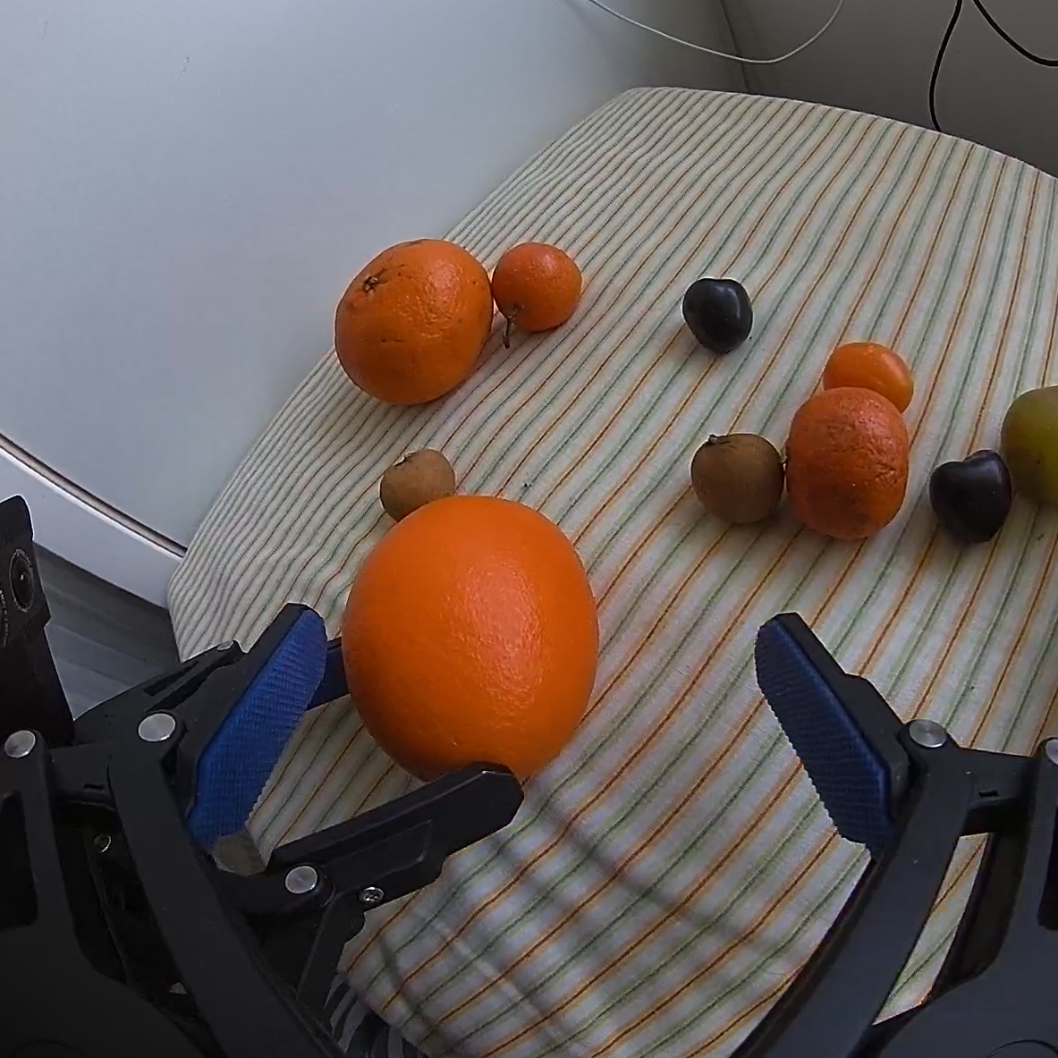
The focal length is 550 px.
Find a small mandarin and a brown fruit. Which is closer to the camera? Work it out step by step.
Small mandarin: pixel (536, 287), depth ~ 20.7 cm
Brown fruit: pixel (737, 478), depth ~ 13.7 cm
Comparison: 13.7 < 20.7
Closer to the camera: brown fruit
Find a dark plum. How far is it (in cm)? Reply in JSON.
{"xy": [717, 314], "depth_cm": 17.1}
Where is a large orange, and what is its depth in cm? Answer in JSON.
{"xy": [468, 639], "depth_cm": 11.0}
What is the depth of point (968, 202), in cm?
15.8
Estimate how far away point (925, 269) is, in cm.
15.6
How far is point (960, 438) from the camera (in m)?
0.127
